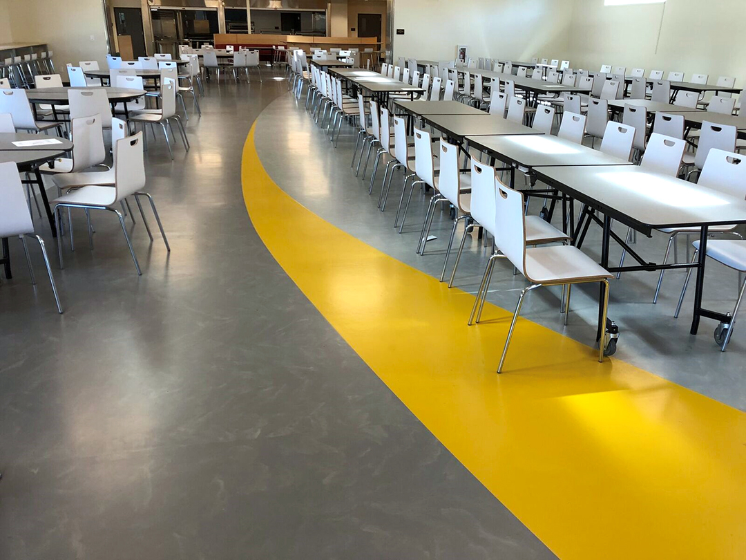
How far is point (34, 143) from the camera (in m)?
4.004
